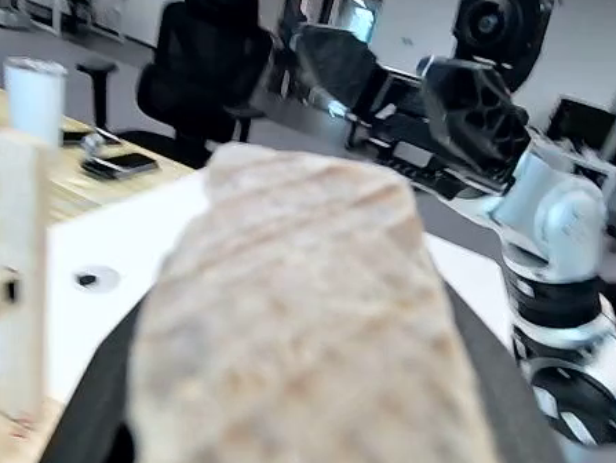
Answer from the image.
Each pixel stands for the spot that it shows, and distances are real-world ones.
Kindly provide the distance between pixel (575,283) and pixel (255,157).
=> I'd say 28.9 centimetres.
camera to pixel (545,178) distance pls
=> I'd say 26.7 centimetres.
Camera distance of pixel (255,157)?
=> 9.1 centimetres.
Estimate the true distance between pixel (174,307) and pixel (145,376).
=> 1.2 centimetres
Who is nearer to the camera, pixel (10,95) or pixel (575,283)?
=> The closer one is pixel (575,283).
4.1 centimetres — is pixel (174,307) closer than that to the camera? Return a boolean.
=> False
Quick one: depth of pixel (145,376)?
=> 6.3 centimetres from the camera.
